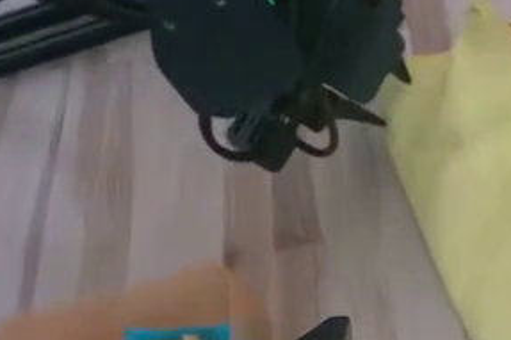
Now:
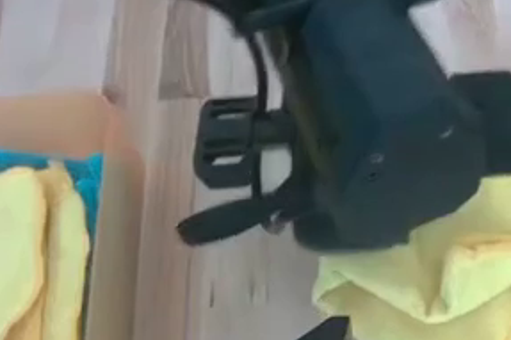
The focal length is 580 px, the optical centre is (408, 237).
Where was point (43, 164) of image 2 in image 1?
[179, 338]
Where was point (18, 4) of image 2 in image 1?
[145, 183]
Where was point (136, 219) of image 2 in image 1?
out of view
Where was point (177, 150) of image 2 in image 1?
[299, 299]
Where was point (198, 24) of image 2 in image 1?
[302, 168]
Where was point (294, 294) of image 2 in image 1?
out of view
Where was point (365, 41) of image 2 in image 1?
moved
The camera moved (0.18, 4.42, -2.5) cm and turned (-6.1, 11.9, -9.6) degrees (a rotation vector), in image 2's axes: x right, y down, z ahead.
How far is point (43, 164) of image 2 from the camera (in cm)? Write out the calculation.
Match in image 1: (179, 338)
Lens distortion: small
Without the rotation = (179, 338) rotated by (6.1, -11.9, 9.6) degrees = (18, 229)
Shift in y = 229 - 164 = 65 px
Pixels from centre = 229 - 237 = -8 px
Depth = (focal length * move down - pixels from centre * move ahead) / shift = (580 * 4.42 - (-8) * (-2.5)) / 65 = (2563.6 - 20) / 65 = 2543.6 / 65 = 39.1 cm
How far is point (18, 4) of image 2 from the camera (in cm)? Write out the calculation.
Match in image 1: (145, 183)
Lens distortion: too large to triangulate
Depth by eye: about 46.2 cm
